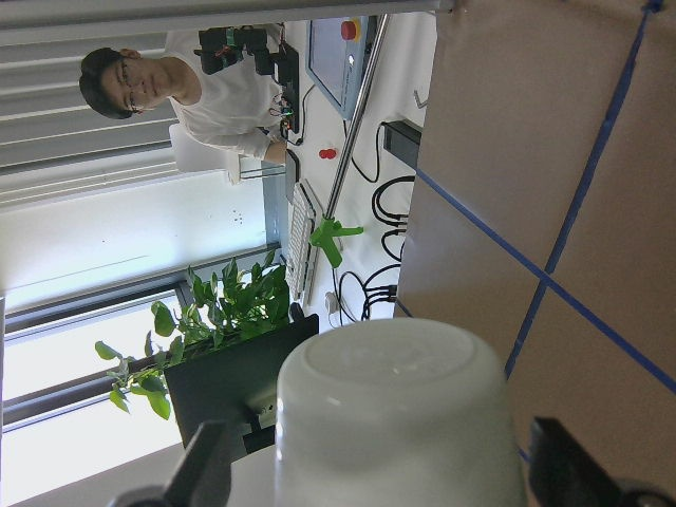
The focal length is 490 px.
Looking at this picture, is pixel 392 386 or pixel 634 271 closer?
pixel 392 386

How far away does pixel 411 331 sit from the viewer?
130mm

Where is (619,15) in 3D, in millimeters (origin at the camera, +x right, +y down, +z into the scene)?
(209, -179, 366)

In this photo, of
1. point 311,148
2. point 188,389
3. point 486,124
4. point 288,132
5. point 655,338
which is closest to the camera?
point 655,338

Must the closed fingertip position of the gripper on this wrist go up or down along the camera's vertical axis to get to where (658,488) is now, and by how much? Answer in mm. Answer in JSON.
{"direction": "down", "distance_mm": 156}

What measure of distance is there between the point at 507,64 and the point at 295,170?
0.870 meters

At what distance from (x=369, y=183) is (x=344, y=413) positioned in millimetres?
860

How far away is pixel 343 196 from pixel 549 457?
96.2 centimetres

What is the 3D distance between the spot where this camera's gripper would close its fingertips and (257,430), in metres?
1.033

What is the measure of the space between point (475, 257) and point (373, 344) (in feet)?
1.617

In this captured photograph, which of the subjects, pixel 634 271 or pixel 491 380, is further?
pixel 634 271

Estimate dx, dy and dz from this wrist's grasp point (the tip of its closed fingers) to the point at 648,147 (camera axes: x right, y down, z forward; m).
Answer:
(0.222, -0.138, 0.212)

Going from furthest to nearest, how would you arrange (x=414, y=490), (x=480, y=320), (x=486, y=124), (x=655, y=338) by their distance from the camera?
(x=480, y=320) → (x=486, y=124) → (x=655, y=338) → (x=414, y=490)

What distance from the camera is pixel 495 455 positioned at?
0.110m

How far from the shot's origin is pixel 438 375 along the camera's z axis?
0.357ft

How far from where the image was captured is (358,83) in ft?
2.736

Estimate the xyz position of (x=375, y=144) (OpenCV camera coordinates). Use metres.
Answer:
(0.064, -0.197, 0.886)

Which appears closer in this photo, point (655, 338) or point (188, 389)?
point (655, 338)

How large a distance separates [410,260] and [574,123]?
13.76 inches

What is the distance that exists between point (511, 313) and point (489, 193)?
139 mm

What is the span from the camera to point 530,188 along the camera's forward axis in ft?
1.600

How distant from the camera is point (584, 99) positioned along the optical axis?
410 millimetres

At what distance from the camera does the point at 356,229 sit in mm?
1016

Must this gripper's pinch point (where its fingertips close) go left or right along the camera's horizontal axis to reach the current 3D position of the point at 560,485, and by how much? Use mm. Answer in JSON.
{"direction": "right", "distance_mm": 44}

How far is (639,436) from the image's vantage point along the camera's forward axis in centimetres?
44.7

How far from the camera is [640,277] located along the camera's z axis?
1.328ft

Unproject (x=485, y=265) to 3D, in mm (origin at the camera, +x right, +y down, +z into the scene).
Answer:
(172, 14, 583)
